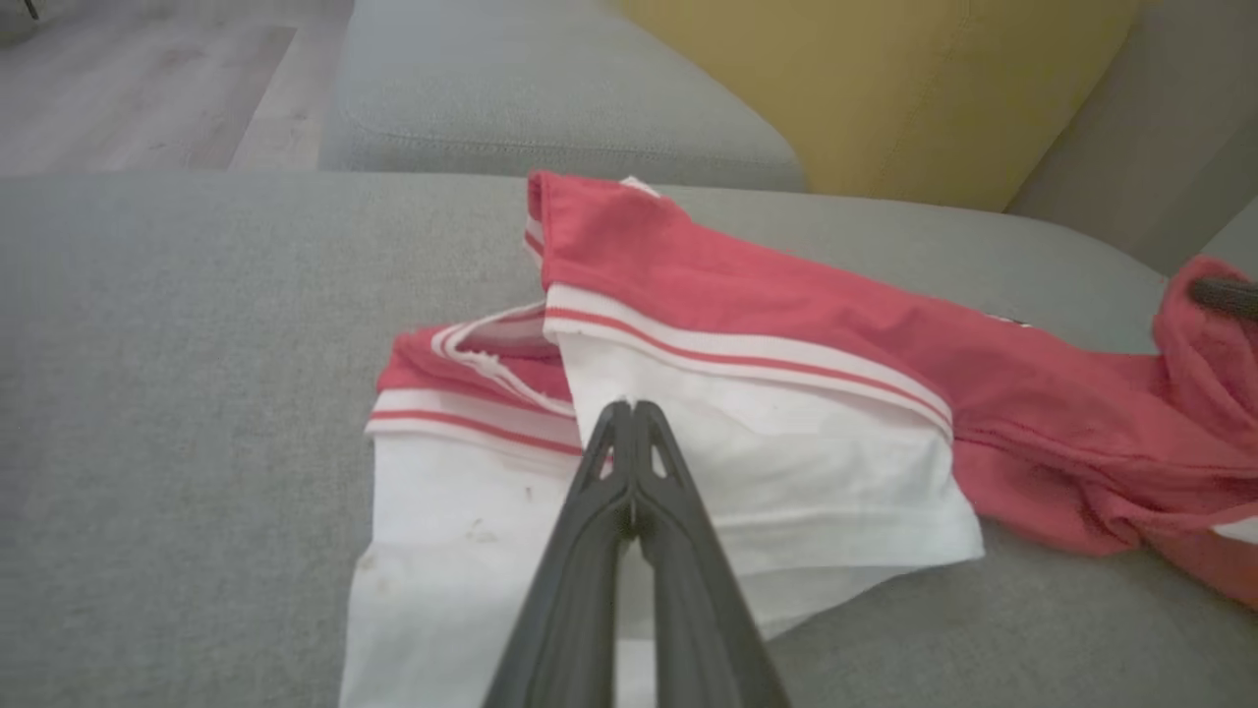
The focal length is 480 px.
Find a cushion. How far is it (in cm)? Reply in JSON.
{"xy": [495, 87], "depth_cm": 49.5}
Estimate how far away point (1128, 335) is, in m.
0.32
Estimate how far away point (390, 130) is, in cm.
43.7
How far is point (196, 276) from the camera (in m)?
0.20
